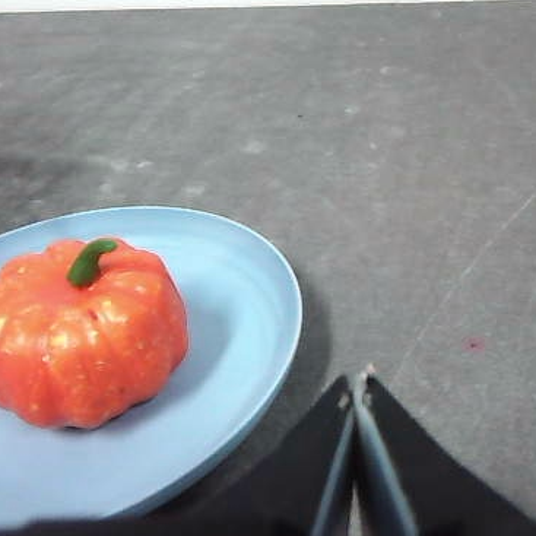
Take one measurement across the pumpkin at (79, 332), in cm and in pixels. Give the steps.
True size ≈ 7.6 cm
Edge pixels: (47, 248), (112, 418)
Size in pixels = √((112 − 47)² + (418 − 248)²) = 182 px
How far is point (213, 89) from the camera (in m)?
0.556
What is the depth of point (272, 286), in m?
0.316
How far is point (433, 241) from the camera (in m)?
0.361
